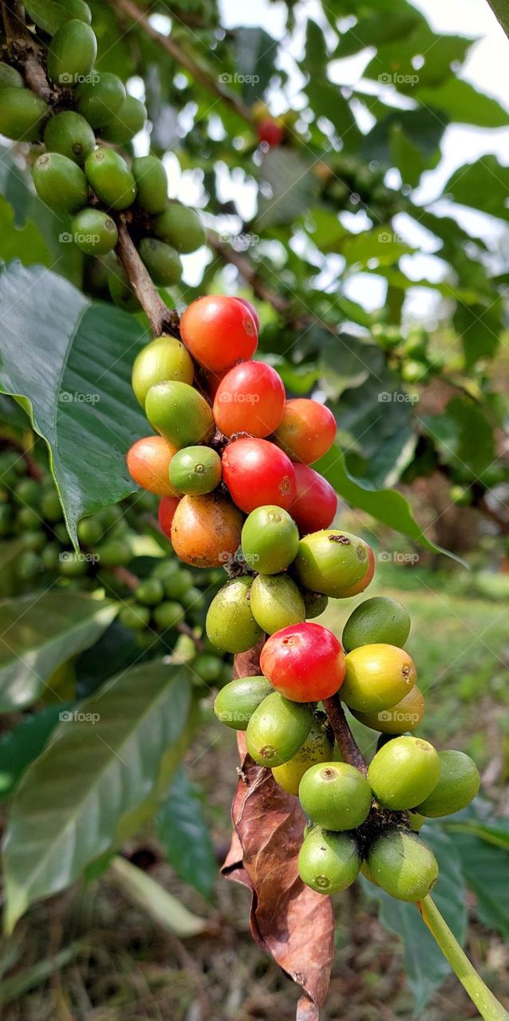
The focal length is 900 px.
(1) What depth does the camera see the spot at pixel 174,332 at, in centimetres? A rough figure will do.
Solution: 20 centimetres
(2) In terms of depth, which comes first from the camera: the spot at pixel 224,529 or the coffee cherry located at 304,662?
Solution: The coffee cherry located at 304,662
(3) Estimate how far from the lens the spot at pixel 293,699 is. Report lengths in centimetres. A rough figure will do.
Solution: 16 centimetres
